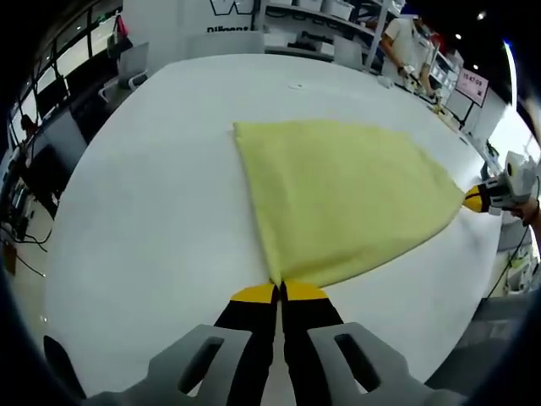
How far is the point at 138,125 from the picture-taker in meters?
0.228

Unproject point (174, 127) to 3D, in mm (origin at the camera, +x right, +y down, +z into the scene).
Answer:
(-152, -115, 224)

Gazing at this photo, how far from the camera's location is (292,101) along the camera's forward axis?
30.3 centimetres

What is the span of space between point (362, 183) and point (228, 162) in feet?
0.490

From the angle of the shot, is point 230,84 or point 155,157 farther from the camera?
point 230,84

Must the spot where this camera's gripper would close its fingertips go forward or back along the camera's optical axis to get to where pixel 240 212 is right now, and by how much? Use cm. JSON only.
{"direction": "forward", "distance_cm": 3.1}

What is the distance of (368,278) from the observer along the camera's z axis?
13.0 cm

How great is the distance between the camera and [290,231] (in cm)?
14.2

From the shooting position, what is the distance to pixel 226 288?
0.117m

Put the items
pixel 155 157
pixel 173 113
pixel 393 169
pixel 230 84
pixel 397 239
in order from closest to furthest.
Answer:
1. pixel 397 239
2. pixel 155 157
3. pixel 393 169
4. pixel 173 113
5. pixel 230 84

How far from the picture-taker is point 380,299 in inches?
4.70

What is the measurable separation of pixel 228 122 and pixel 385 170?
0.229m

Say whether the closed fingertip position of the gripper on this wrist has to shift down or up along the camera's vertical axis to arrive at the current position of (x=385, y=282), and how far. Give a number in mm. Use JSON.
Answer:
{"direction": "down", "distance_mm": 21}

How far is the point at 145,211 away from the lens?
5.63 inches

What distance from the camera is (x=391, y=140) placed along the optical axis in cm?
26.6

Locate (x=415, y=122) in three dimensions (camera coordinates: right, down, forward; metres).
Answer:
(0.477, -0.274, 0.420)

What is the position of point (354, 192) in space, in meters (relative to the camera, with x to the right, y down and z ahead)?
(0.083, -0.011, 0.173)

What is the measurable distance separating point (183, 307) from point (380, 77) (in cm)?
126.5

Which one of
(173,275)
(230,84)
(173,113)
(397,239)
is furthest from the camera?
(230,84)

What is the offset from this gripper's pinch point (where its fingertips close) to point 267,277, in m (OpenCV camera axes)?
(-0.003, 0.005, 0.002)

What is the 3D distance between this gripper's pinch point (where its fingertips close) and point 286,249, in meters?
0.021

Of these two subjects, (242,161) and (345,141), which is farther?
(345,141)

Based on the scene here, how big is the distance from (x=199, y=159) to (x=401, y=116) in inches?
22.67

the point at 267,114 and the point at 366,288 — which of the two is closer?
the point at 366,288

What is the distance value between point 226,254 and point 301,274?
59mm

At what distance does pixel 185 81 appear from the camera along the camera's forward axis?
1.186 ft

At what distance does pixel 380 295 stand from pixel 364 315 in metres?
0.025
